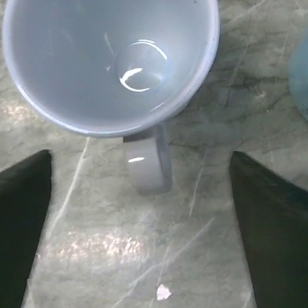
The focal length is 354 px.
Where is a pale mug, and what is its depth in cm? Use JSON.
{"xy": [111, 29], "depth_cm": 19.1}
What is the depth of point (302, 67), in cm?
16.0
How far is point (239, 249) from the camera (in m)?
0.211
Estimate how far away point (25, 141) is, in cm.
23.7
